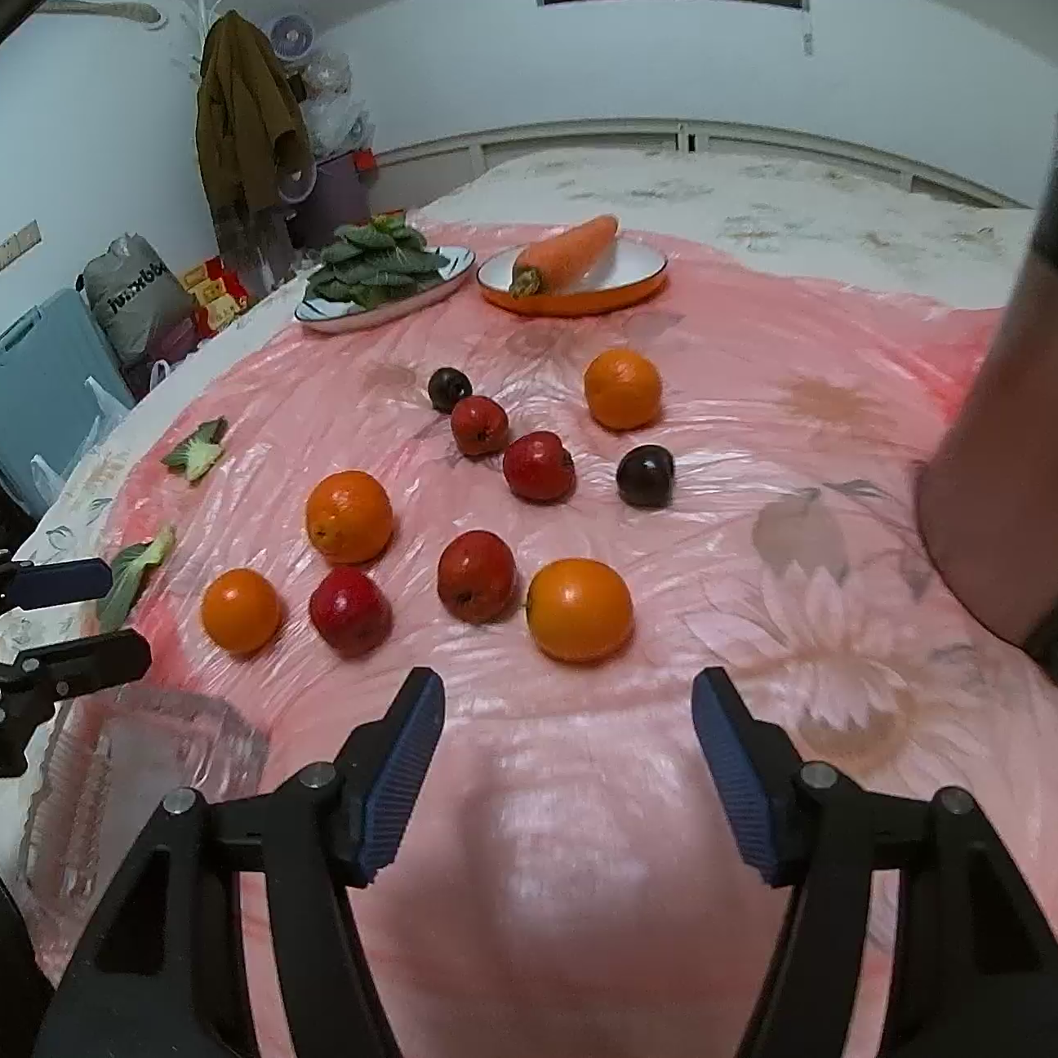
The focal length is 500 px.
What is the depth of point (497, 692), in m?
0.17
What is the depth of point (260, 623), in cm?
19.4
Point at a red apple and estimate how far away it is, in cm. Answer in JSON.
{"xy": [477, 575], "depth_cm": 18.4}
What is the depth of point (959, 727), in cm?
14.0
